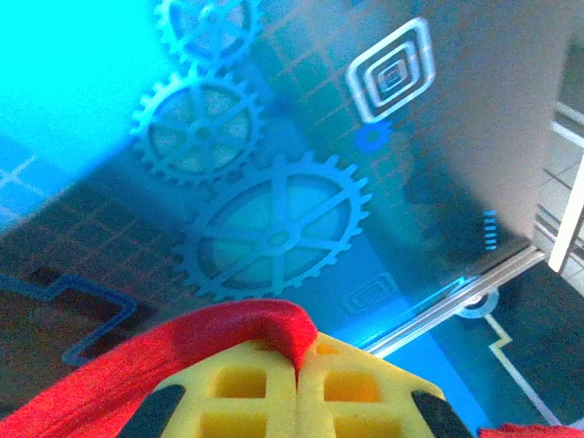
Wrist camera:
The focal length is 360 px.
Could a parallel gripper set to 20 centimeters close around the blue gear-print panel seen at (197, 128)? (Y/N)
Y
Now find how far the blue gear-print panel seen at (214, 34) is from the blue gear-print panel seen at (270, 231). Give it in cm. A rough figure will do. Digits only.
26
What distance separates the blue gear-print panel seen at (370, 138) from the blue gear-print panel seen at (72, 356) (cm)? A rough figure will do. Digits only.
50
